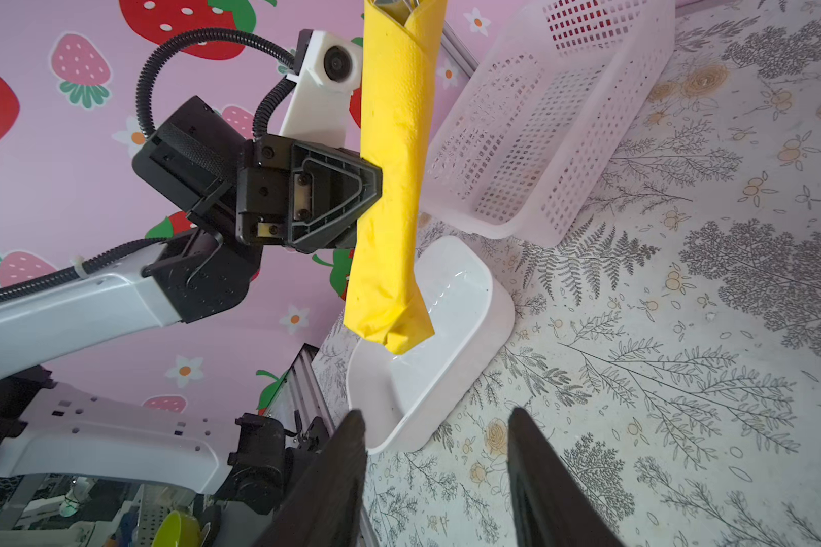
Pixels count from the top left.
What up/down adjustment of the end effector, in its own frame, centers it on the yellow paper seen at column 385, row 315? 2.6 centimetres down
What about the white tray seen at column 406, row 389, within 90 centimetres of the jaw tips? yes
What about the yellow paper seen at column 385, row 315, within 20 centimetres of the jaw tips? yes
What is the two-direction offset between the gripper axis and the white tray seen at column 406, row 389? 3.7 centimetres left, 30.2 centimetres down
